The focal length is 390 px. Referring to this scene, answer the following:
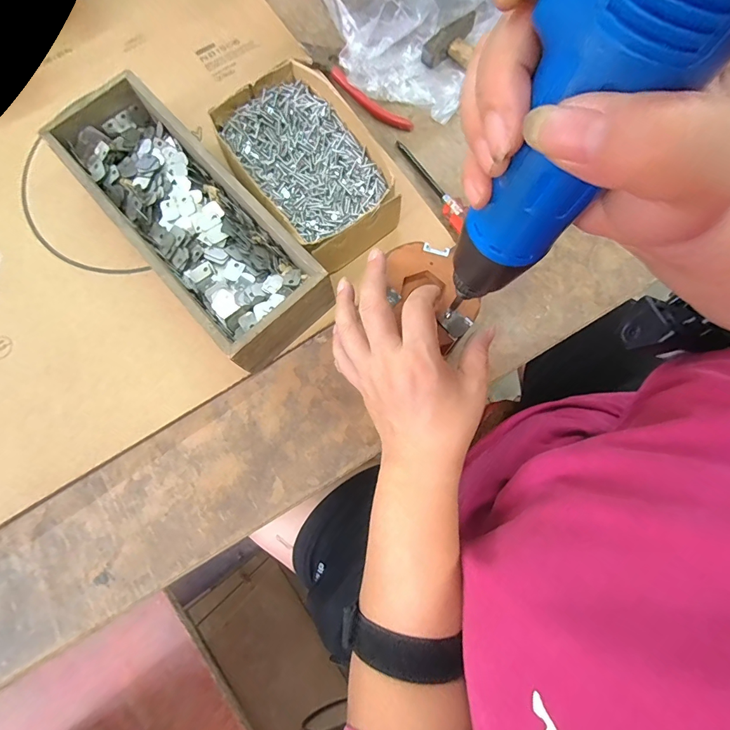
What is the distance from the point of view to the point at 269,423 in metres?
0.357

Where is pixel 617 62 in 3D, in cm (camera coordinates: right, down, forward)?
(5.7, -6.8, 8.8)

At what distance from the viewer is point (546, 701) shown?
142 mm

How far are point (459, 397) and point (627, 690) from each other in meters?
0.140

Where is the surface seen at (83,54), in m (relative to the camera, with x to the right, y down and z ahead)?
(-0.317, -0.350, 0.444)

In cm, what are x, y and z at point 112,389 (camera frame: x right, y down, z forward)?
(-22.5, 2.2, 35.1)

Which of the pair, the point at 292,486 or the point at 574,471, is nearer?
the point at 574,471

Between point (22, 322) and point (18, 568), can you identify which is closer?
point (18, 568)

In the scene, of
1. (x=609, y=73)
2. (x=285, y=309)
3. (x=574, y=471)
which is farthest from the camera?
(x=285, y=309)

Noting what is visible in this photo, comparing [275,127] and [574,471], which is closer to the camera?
[574,471]

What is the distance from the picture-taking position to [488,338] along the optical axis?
27.0 centimetres

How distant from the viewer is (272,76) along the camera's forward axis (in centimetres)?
36.9

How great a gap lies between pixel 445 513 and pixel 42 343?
381 mm

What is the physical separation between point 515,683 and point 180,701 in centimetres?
54.9

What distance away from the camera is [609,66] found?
0.295 feet

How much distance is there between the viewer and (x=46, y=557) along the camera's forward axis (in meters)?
0.334

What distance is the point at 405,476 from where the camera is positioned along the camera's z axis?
23.6cm

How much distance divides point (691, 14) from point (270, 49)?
484 mm

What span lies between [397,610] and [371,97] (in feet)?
1.522

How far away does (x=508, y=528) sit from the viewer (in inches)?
8.70

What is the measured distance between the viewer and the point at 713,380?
0.183 m

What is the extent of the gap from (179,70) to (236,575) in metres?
0.775

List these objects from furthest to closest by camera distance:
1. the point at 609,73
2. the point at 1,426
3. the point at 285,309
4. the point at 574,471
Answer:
the point at 1,426
the point at 285,309
the point at 574,471
the point at 609,73
